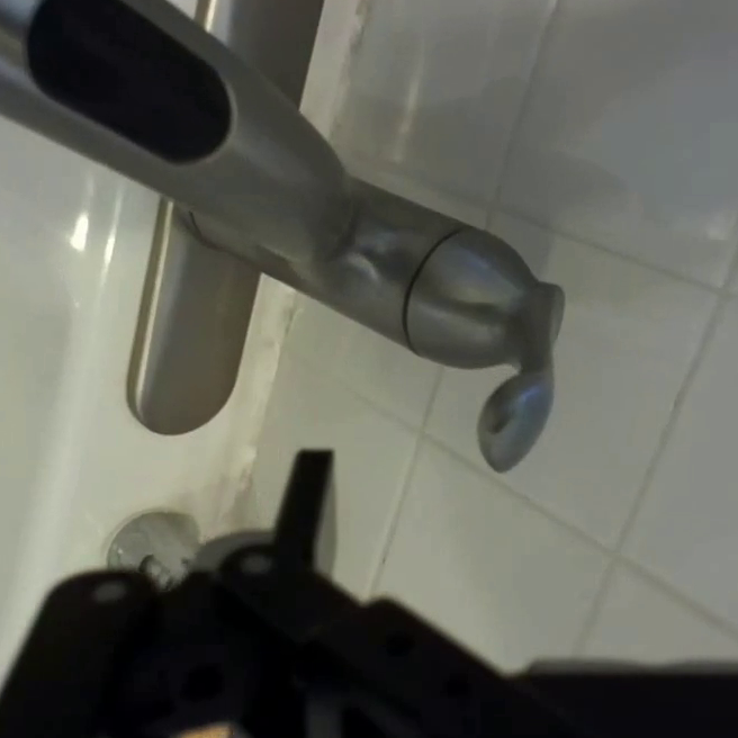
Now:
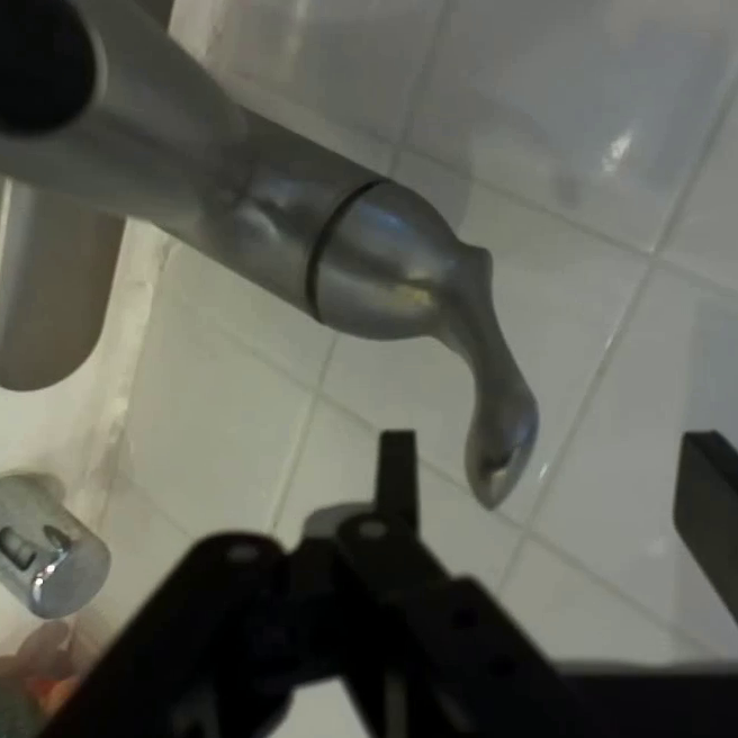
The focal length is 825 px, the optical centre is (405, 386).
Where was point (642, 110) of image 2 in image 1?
[707, 160]
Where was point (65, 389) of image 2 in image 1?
[203, 436]
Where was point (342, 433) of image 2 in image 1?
[445, 474]
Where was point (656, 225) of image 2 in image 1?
[724, 261]
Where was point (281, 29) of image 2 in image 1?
[391, 116]
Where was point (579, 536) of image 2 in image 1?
[666, 559]
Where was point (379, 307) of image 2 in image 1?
[467, 336]
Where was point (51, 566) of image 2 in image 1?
hidden
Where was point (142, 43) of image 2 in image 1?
[263, 100]
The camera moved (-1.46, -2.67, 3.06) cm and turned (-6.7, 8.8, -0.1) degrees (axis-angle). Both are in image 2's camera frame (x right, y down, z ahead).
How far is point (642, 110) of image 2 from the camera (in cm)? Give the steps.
Same point in image 1: (707, 160)
Lens distortion: small
With the camera's turn undone = (707, 160) rotated by (6.7, -8.8, 0.1) degrees = (579, 65)
Disparity in x = 579 − 642 = -63 px
Pixels from centre = 579 − 405 = 174 px
Depth = (focal length × move right − pixels from centre × move ahead) ÷ disparity = (825 × (-1.46) − 174 × 3.06) ÷ (-63) = (-1204.5 − 532.44) ÷ (-63) = -1736.94 ÷ (-63) = 27.6 cm
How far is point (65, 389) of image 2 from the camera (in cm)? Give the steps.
Same point in image 1: (203, 436)
Lens distortion: small
With the camera's turn undone = (203, 436) rotated by (6.7, -8.8, 0.1) degrees = (62, 339)
Disparity in y = 339 − 389 = -50 px
Pixels from centre = 339 − 386 = -47 px
Depth = (focal length × move down − pixels from centre × move ahead) ÷ disparity = (825 × (-2.67) − (-47) × 3.06) ÷ (-50) = (-2202.75 − (-143.82)) ÷ (-50) = -2058.93 ÷ (-50) = 41.2 cm
